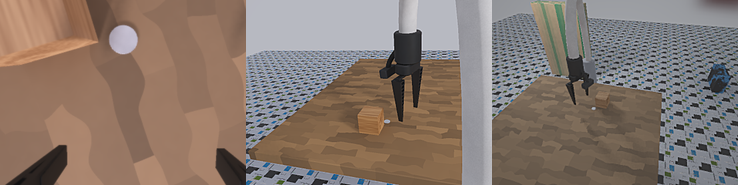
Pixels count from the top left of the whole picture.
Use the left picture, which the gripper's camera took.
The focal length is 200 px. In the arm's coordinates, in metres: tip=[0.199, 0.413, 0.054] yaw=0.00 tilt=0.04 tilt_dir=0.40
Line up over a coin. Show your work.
Coin: at (123, 39)
Spot straight below the gripper: (140, 129)
Error right in the picture ≈ -0.013 m
Error up in the picture ≈ 0.066 m
Picture right, in the arm's axes = (cos(yaw), sin(yaw)) = (cos(0.00), sin(0.00)) = (1.000, 0.000)
Picture up, in the arm's axes = (-sin(yaw), cos(yaw)) = (0.000, 1.000)
Move = error right × picture right + error up × picture up = -0.013 × (1.000, 0.000) + 0.066 × (0.000, 1.000) = (-0.013, 0.066) m
Goal = tip + move = (0.199, 0.413) + (-0.013, 0.066) = (0.186, 0.479) m
Length of the move = √((-0.013)² + 0.066²) = 0.067 m
Lined up already (within 0.02 m)? 0.067 ≥ 0.02, so no
